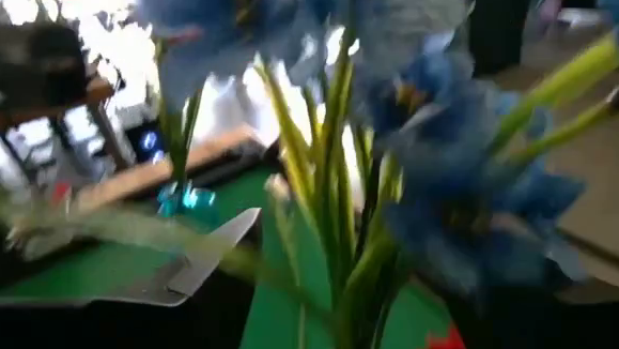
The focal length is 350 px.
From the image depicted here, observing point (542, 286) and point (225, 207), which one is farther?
point (225, 207)

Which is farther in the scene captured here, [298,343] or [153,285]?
[298,343]

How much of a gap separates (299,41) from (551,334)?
7.9 cm

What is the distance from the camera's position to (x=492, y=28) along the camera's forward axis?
2820 mm

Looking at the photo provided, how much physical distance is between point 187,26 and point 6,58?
9.08 inches

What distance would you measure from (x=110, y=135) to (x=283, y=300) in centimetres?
133.9

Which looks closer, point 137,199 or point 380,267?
point 380,267

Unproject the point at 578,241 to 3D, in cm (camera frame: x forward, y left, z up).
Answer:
(139.1, -111.3, -27.6)

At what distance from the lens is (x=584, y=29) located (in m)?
3.61

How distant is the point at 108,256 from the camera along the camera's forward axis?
1.472 feet

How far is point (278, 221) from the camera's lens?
0.43 m

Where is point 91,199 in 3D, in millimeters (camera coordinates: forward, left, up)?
(563, 349, -40)

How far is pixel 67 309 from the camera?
0.114ft

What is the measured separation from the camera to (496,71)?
303.3 cm

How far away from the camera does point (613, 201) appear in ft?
5.04

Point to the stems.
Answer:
(338, 246)

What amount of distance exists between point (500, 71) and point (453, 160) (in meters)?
3.53

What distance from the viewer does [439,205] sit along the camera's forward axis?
81 mm
